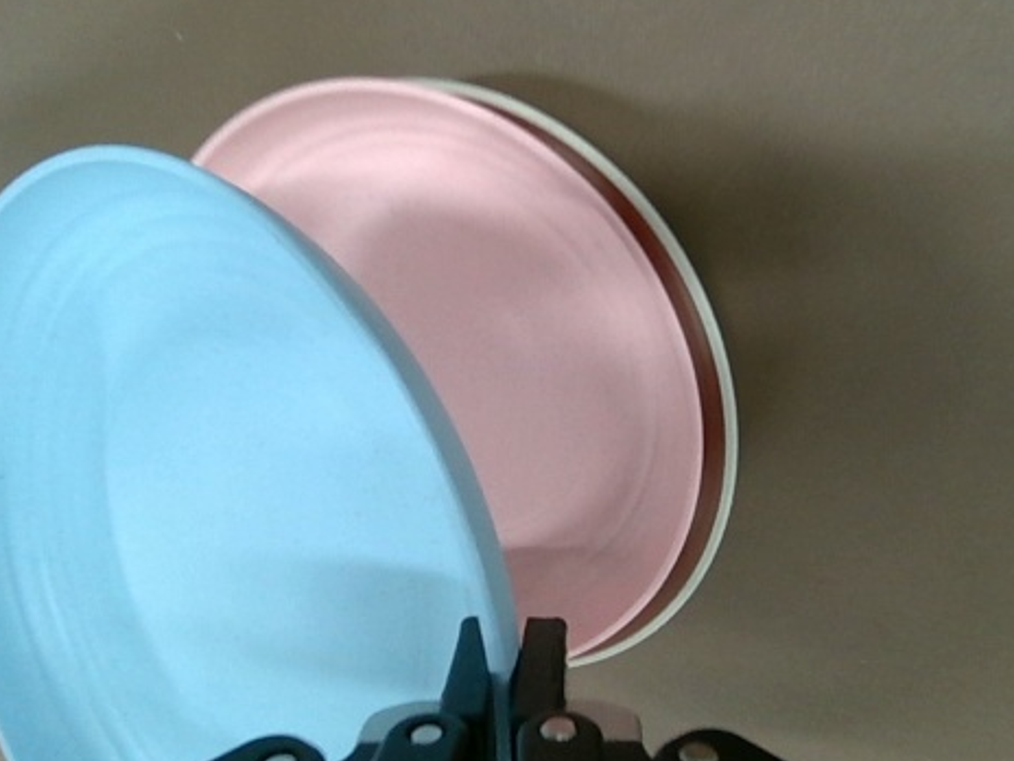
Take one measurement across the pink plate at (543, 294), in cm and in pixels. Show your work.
Actual span ~ 17.5 cm
Edge pixels: (348, 79), (703, 574)
Span in pixels = sqrt((703 - 348)**2 + (574 - 79)**2) = 609 px
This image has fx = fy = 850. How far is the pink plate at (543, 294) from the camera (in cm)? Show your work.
Distance from the camera = focal length * actual span / span in pixels = 850 * 17.5 / 609 = 24.4 cm
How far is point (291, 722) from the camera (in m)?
0.213
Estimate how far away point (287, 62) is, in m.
0.285
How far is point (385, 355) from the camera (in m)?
0.146
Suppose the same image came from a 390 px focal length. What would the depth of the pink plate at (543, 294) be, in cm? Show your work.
Distance from the camera = focal length * actual span / span in pixels = 390 * 17.5 / 609 = 11.2 cm
